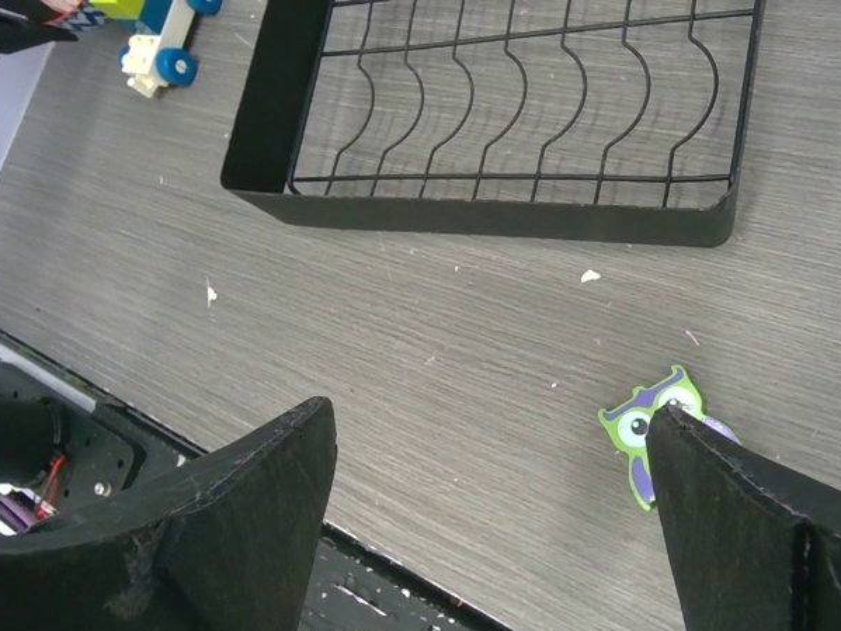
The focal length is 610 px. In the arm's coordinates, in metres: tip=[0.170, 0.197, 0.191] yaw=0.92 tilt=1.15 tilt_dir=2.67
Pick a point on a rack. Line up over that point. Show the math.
Rack: pixel (511, 118)
Spot straight below the gripper: (629, 458)
Offset right in the image ≈ -0.055 m
Offset up in the image ≈ 0.199 m
Image right, in the arm's axes = (cos(yaw), sin(yaw)) = (cos(0.92), sin(0.92)) = (0.606, 0.796)
Image up, in the arm's axes = (-sin(yaw), cos(yaw)) = (-0.796, 0.606)
Move = offset right × image right + offset up × image up = -0.055 × (0.606, 0.796) + 0.199 × (-0.796, 0.606) = (-0.192, 0.077) m
New position = tip + move = (0.170, 0.197) + (-0.192, 0.077) = (-0.022, 0.274) m
Length of the move = √((-0.192)² + 0.077²) = 0.207 m
Lined up before the move (within 0.02 m)? 0.207 ≥ 0.02, so no
